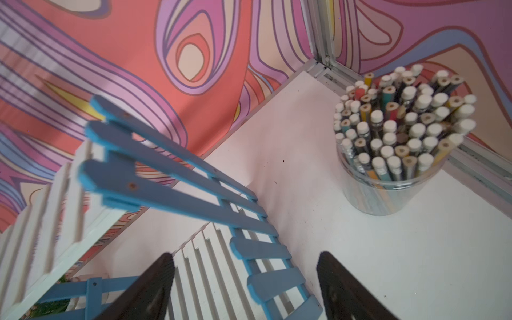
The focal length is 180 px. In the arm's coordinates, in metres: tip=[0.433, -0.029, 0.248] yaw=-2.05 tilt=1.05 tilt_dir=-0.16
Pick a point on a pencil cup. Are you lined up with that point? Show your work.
Pencil cup: pixel (377, 197)
Spot straight below the gripper: (320, 265)
Offset right in the image ≈ 0.085 m
Offset up in the image ≈ 0.060 m
Image right, in the arm's axes = (cos(yaw), sin(yaw)) = (cos(-2.05), sin(-2.05)) = (-0.461, -0.887)
Image up, in the arm's axes = (-sin(yaw), cos(yaw)) = (0.887, -0.461)
Move = offset right × image right + offset up × image up = 0.085 × (-0.461, -0.887) + 0.060 × (0.887, -0.461) = (0.014, -0.103) m
New position = tip + move = (0.433, -0.029) + (0.014, -0.103) = (0.447, -0.132) m
Distance to move = √(0.014² + (-0.103)²) = 0.104 m
Lined up (within 0.02 m)? 0.104 ≥ 0.02, so no
